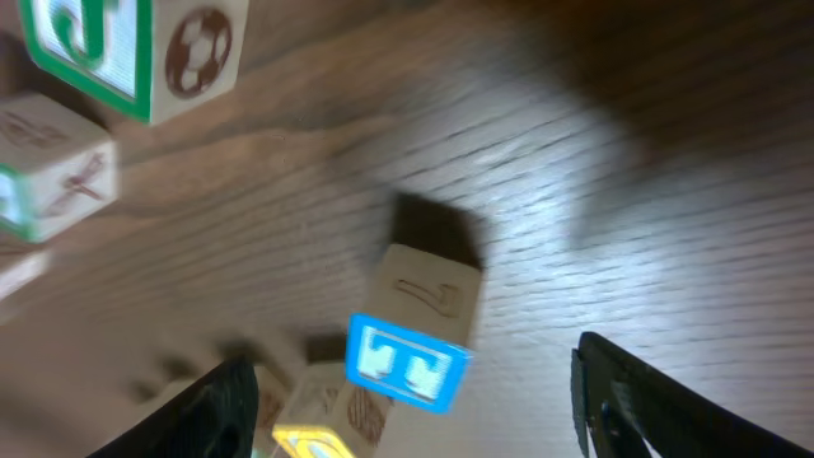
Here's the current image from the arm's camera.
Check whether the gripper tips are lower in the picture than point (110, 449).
no
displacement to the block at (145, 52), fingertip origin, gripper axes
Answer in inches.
left: 2.0 inches, then up: 2.7 inches, then forward: 0.5 inches
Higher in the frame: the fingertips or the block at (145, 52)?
the block at (145, 52)
